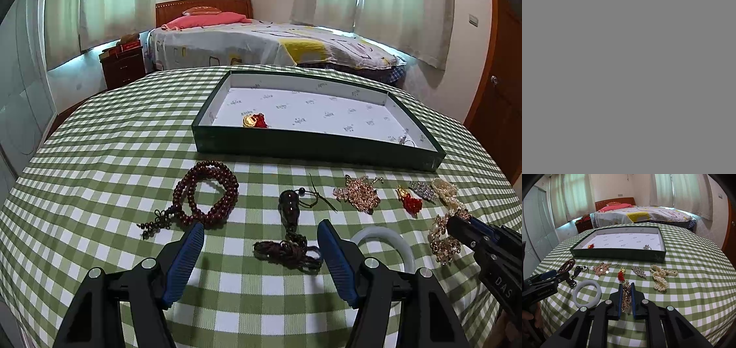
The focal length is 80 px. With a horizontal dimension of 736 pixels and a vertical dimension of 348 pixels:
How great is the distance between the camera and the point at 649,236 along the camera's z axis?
1.056ft

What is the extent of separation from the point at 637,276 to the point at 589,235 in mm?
331

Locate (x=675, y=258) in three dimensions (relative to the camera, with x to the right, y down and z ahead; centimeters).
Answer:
(13.9, -2.0, 20.4)

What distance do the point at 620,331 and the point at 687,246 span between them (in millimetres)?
338

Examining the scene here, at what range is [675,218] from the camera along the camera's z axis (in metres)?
0.77

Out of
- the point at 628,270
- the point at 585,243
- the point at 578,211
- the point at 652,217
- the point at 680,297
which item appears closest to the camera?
the point at 680,297

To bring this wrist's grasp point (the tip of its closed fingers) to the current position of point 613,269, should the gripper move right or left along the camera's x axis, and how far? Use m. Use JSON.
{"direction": "left", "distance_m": 0.033}

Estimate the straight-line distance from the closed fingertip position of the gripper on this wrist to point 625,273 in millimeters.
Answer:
60

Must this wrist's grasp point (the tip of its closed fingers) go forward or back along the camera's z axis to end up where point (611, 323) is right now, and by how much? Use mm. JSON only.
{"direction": "back", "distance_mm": 24}

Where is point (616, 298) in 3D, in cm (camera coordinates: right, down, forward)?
(-1.1, 3.4, 8.1)

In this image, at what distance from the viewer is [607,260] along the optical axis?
231 mm

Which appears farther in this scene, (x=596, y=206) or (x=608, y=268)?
(x=596, y=206)

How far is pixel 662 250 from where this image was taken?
0.22 meters

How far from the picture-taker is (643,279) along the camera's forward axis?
169 mm

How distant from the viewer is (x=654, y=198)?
56.25 inches

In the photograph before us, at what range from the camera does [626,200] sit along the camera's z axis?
2.16 m

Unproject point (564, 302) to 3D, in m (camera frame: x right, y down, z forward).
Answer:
(-0.143, 0.085, 0.136)

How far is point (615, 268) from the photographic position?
0.672 feet

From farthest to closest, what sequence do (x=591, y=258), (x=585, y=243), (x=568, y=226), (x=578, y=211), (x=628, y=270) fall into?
(x=568, y=226), (x=578, y=211), (x=585, y=243), (x=591, y=258), (x=628, y=270)

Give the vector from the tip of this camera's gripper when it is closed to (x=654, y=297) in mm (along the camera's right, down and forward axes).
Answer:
(50, 20, 5)

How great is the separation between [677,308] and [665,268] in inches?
3.90

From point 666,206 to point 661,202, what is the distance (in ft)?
0.46

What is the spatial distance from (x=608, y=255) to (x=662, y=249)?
153 mm

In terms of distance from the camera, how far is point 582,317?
49mm

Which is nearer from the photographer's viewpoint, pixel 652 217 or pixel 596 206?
pixel 652 217

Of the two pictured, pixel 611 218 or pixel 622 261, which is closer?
pixel 622 261

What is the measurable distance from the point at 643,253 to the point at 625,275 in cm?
6.8
